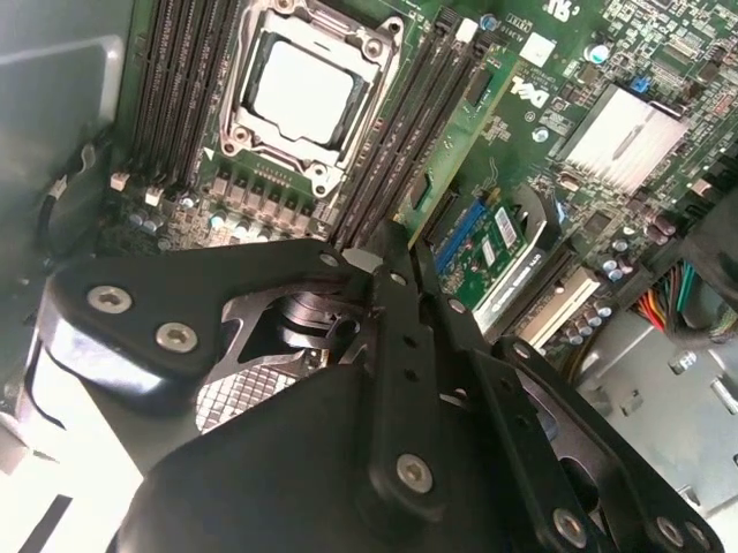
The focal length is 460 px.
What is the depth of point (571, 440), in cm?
10.3
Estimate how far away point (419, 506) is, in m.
0.061
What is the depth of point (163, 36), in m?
0.226
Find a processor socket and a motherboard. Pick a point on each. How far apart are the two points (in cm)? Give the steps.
Processor socket: pixel (314, 74), depth ≈ 22.6 cm
Motherboard: pixel (544, 138), depth ≈ 24.1 cm
Gap in the image plane ≈ 12.4 cm
Depth gap = 24.1 − 22.6 = 1.5 cm
Total distance = √(gap in the image plane² + depth gap²) = √(12.4² + 1.5²) = 12.5 cm
